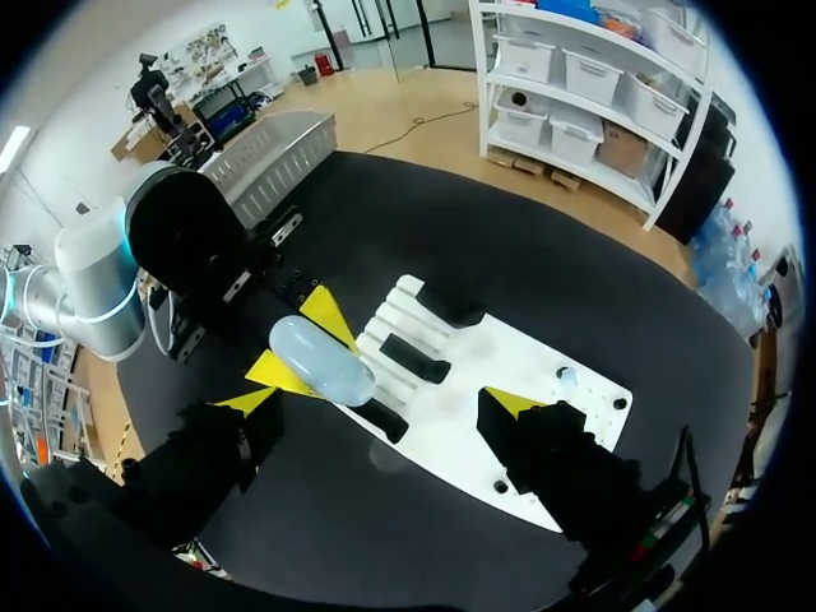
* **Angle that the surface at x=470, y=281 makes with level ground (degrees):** 0
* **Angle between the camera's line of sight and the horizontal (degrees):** 64
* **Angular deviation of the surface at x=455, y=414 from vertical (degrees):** 90
